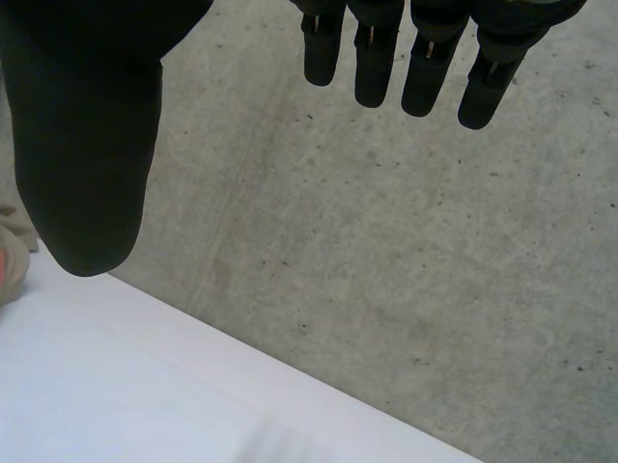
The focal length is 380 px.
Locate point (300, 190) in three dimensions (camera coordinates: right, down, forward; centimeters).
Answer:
(-0.9, -6.7, 67.9)

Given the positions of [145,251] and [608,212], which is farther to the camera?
[145,251]

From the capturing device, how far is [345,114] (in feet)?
2.166

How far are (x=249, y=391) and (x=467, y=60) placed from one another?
0.624 m

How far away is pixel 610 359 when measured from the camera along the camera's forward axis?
1.943ft

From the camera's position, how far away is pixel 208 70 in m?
0.705

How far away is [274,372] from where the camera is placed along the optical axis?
2.102 feet

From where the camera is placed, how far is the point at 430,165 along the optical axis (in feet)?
2.087

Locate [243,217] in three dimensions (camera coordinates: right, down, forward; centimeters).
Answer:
(-11.3, -2.0, 70.0)

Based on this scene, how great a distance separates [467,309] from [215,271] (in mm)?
449

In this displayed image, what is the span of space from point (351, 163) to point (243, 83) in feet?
0.810

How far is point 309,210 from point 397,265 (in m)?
0.179

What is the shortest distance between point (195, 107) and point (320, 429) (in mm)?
586

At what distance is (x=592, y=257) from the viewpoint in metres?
0.594

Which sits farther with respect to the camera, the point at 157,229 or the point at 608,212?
the point at 157,229

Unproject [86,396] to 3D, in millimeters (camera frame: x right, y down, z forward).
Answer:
(-238, 183, 408)

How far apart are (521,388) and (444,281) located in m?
0.213

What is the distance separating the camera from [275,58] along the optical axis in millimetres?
681

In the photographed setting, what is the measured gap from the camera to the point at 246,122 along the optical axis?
2.278ft

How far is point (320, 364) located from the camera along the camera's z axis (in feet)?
2.232
